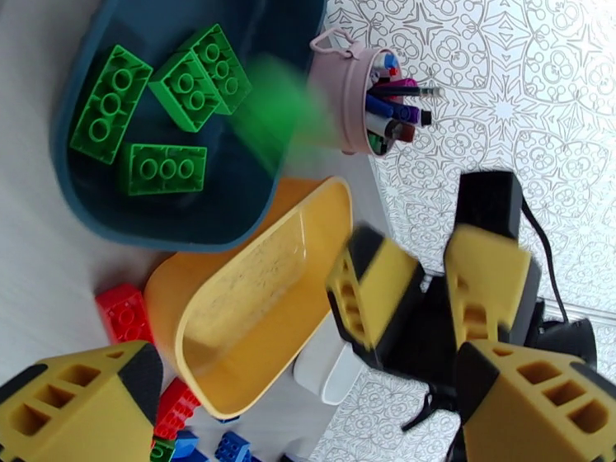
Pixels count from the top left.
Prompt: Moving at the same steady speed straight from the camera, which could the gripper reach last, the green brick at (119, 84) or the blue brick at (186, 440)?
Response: the blue brick

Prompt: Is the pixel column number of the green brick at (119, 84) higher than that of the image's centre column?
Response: no

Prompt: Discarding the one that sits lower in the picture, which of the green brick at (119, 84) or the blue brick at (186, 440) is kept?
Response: the green brick

